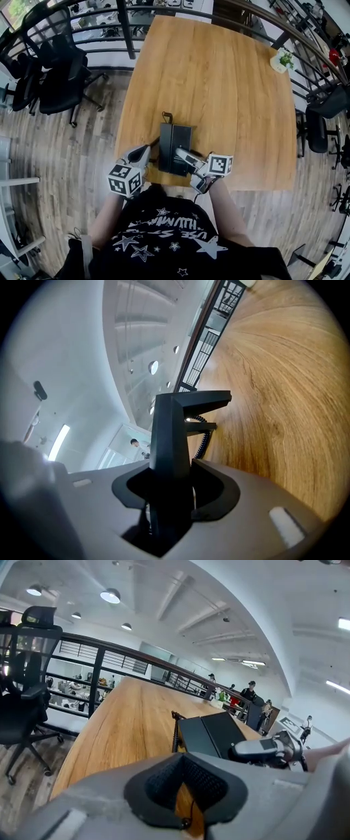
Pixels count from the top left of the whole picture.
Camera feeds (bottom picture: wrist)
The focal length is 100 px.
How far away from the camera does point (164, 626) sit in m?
5.033

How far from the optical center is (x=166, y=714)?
0.432m

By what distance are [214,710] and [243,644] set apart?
4.565 m

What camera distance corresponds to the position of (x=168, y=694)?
75.4cm

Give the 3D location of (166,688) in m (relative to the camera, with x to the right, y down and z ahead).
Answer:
(-0.074, -0.105, 0.924)

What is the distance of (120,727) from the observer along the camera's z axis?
0.826ft

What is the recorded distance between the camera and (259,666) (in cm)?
435.4

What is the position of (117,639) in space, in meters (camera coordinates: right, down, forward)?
(-3.203, -3.341, 4.785)

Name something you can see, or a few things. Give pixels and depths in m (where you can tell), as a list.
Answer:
- phone (214, 731): 0.193 m
- thin black cord (191, 809)

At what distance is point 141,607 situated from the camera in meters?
3.756

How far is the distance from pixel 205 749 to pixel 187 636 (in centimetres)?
662.4

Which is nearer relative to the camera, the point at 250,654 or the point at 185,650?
the point at 250,654

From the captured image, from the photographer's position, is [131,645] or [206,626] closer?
[206,626]

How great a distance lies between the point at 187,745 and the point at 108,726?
20.2 centimetres

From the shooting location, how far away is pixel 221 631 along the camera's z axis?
3.598m

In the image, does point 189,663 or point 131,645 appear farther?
point 189,663

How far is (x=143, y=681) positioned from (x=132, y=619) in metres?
5.798

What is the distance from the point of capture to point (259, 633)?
1.265 metres
